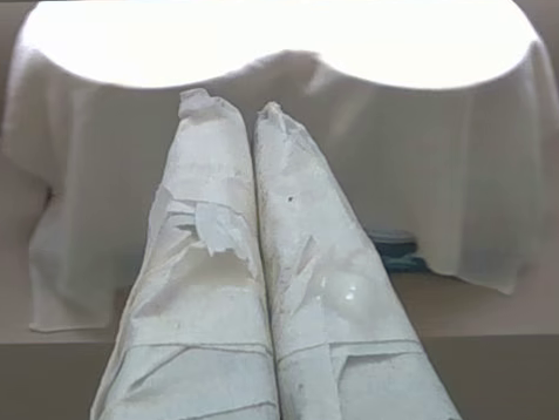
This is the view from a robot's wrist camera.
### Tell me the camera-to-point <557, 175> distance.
Roughly 102.7 cm

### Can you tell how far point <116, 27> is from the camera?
Roughly 74.4 cm

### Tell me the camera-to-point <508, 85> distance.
Roughly 73.6 cm

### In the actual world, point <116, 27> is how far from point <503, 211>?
Roughly 43.1 cm

